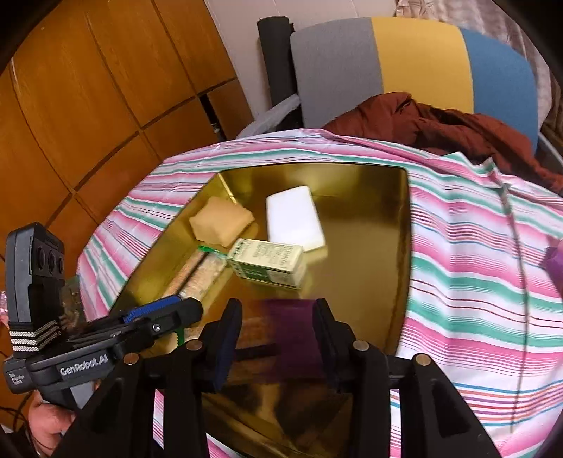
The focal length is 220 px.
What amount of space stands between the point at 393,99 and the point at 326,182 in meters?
0.369

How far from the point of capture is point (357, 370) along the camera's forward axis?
2.62 inches

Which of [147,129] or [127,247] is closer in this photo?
[127,247]

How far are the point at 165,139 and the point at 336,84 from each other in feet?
2.559

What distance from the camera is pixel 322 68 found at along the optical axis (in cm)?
65.4

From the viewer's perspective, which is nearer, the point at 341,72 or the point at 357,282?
the point at 357,282

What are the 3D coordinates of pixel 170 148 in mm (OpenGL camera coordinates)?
(-492, 451, -843)

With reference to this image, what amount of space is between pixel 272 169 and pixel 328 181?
7.7 cm

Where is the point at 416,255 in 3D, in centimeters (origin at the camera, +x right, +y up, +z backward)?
(13.8, -0.9, -18.1)

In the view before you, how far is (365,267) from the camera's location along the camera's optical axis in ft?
0.648

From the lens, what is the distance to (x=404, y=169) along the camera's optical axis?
0.186 m

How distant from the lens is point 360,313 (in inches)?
6.74

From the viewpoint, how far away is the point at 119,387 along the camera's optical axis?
0.049 meters

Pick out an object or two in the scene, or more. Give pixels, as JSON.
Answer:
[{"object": "blurred purple wrapper", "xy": [289, 338]}]

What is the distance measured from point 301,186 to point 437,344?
24.6 centimetres

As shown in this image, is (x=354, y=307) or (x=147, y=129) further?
(x=147, y=129)

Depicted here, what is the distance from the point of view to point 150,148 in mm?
758

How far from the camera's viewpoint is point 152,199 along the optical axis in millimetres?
492
